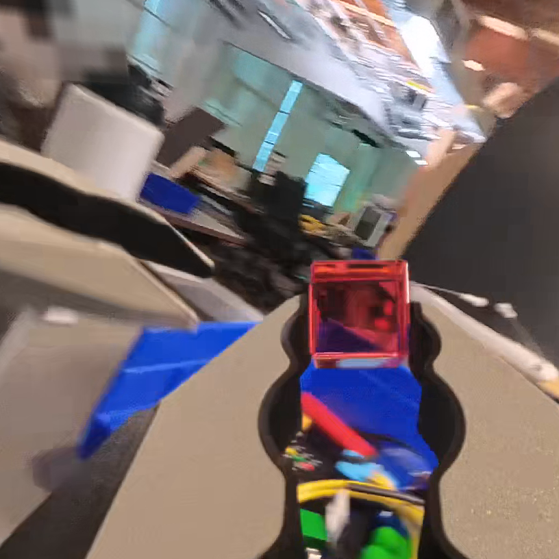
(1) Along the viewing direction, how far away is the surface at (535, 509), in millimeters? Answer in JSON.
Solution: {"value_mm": 68}
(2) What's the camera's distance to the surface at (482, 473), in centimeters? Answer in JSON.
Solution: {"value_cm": 7.6}
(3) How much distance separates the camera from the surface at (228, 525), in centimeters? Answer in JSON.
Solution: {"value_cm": 7.2}
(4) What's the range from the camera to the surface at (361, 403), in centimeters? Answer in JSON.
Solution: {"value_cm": 52.1}
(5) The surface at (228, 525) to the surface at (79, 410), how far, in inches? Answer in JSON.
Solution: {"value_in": 13.9}
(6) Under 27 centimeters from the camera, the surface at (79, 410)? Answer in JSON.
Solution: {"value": false}
